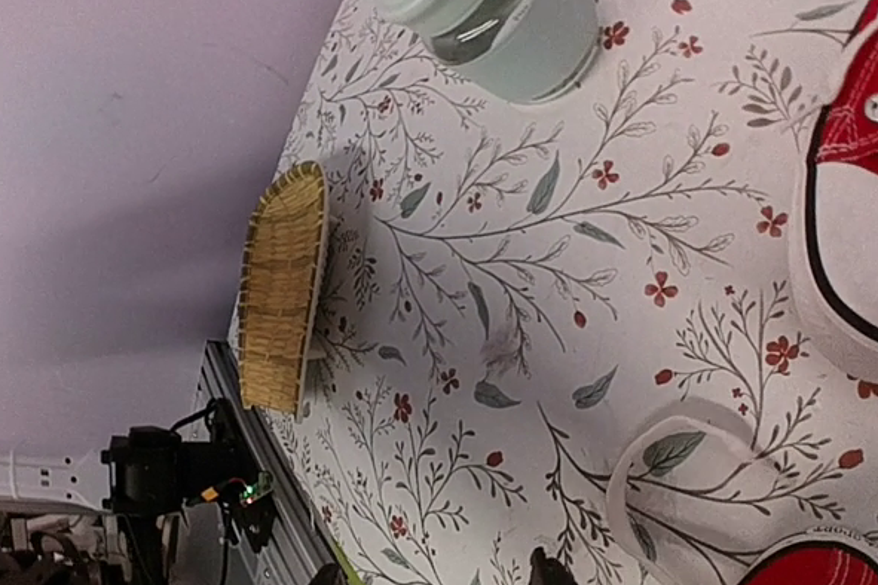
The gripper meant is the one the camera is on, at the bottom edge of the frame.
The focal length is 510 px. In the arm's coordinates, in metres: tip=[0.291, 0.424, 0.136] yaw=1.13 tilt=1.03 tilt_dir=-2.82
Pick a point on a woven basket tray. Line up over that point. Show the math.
Woven basket tray: at (284, 257)
Going straight down, the gripper lands at: (686, 499)
Gap right in the image: about -0.340 m
Gap up in the image: about 0.199 m
Image right, in the arm's axes = (cos(yaw), sin(yaw)) = (cos(1.13), sin(1.13)) = (0.427, 0.904)
Image up, in the arm's axes = (-sin(yaw), cos(yaw)) = (-0.904, 0.427)
Move = gap right * image right + gap up * image up = -0.340 * (0.427, 0.904) + 0.199 * (-0.904, 0.427) = (-0.325, -0.222) m
New position = tip + move = (0.291, 0.424) + (-0.325, -0.222) = (-0.034, 0.202) m
Length of the move = sqrt((-0.325)^2 + (-0.222)^2) = 0.394 m
Lined up to begin with (within 0.02 m)? 0.394 >= 0.02, so no
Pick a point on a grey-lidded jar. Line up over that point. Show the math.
Grey-lidded jar: at (517, 31)
Going straight down, the gripper lands at: (686, 499)
Gap right in the image: about -0.019 m
Gap up in the image: about 0.200 m
Image right, in the arm's axes = (cos(yaw), sin(yaw)) = (cos(1.13), sin(1.13)) = (0.427, 0.904)
Image up, in the arm's axes = (-sin(yaw), cos(yaw)) = (-0.904, 0.427)
Move = gap right * image right + gap up * image up = -0.019 * (0.427, 0.904) + 0.200 * (-0.904, 0.427) = (-0.189, 0.068) m
New position = tip + move = (0.291, 0.424) + (-0.189, 0.068) = (0.102, 0.492) m
Length of the move = sqrt((-0.189)^2 + 0.068^2) = 0.201 m
Lined up to begin with (within 0.02 m)? 0.201 >= 0.02, so no
